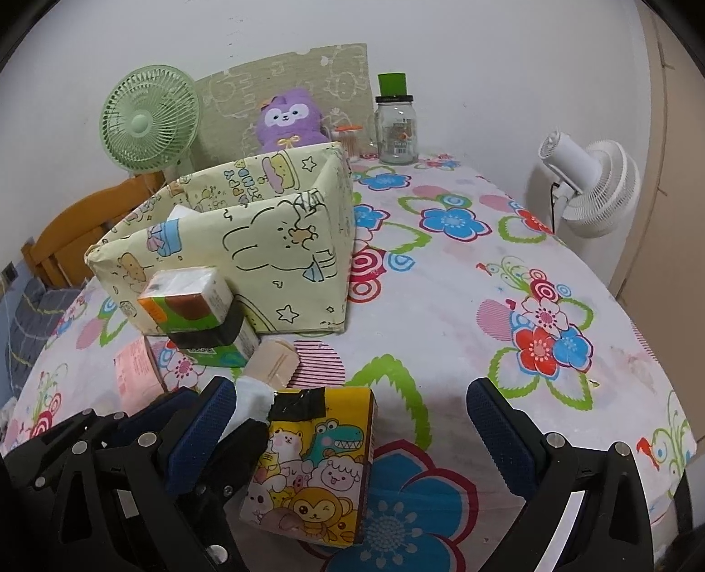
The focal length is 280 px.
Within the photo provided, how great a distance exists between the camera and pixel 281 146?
18.47 inches

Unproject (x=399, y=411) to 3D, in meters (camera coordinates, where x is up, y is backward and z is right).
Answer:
(-0.067, -0.137, 0.025)

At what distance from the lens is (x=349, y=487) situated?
0.291 ft

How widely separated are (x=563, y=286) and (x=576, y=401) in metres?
0.113

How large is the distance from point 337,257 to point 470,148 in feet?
2.083

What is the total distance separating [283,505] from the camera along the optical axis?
0.273ft

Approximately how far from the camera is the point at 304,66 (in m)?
0.471

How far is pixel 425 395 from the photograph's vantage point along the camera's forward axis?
0.142 meters

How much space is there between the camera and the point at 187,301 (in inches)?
4.98

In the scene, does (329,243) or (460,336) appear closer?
(329,243)

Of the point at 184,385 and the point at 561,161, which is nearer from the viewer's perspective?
the point at 184,385

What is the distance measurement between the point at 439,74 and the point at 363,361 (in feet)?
2.165

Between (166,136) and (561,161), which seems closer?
(166,136)

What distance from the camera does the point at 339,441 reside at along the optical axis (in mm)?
104

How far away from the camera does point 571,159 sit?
17.34 inches

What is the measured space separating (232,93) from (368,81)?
311 mm

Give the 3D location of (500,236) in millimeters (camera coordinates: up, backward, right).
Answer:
(53, -261, 155)
